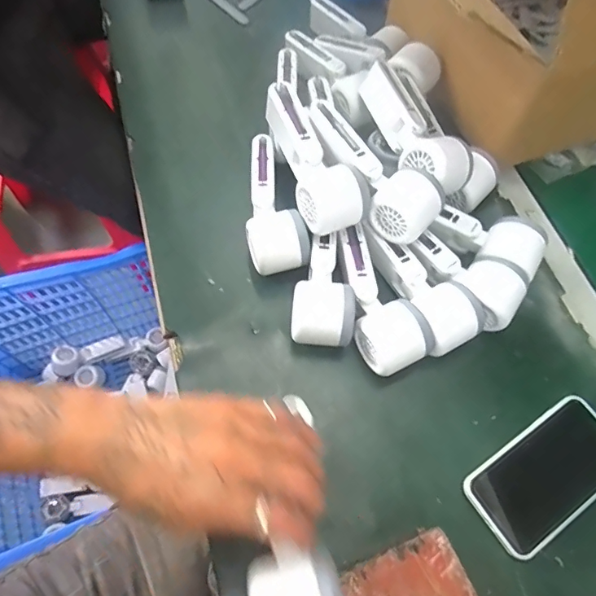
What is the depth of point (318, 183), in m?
0.439
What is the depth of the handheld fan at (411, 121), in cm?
48.6
